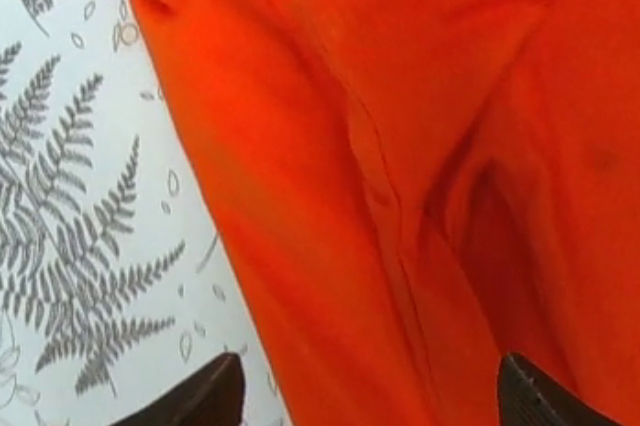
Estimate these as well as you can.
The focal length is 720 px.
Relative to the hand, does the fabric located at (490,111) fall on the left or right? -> right
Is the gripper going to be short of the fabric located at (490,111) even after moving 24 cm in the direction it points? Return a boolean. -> False
